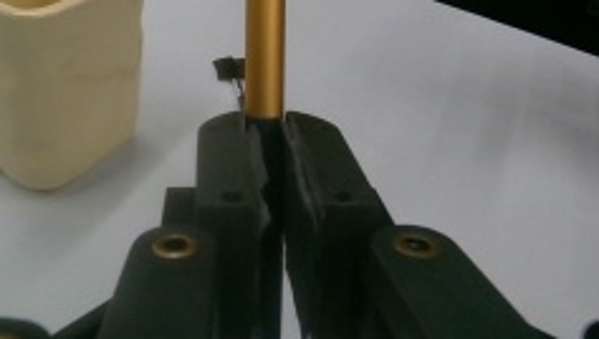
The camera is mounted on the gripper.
Distance from camera to the cup near [31, 49]: does it exceed 6 in? Answer yes or no.
=> yes
Guess how far the makeup brush near [264, 11] is from the lens. (in inches)
=> about 3.5 in
Taking depth into account, what's the distance between the cup near [31, 49] and the makeup brush near [264, 11]? (in inches)
=> about 6.3 in
What distance separates the spot at [31, 284] from the camera? (in inches)
=> about 9.3 in
What's the depth to the spot at [398, 39]? (in inches)
=> about 19.2 in
So how far away from us is the spot at [580, 309] in this picture? (in inches)
=> about 12.2 in
